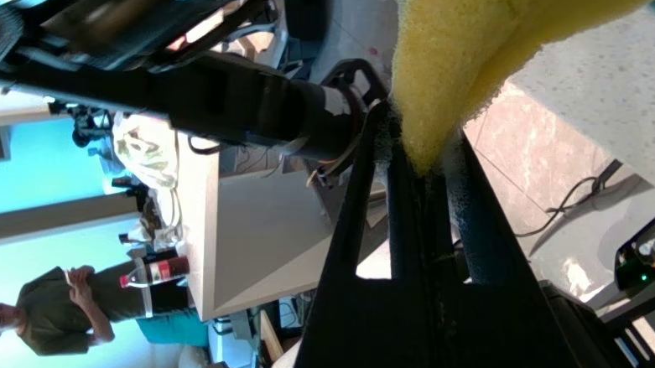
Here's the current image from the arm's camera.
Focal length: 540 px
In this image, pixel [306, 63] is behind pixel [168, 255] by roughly 0.71 metres.
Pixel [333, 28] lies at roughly 2.61 metres from the camera.
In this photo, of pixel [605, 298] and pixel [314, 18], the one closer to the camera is pixel [605, 298].
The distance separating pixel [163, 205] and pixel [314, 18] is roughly 1.23 metres.
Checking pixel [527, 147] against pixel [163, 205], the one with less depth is pixel [527, 147].
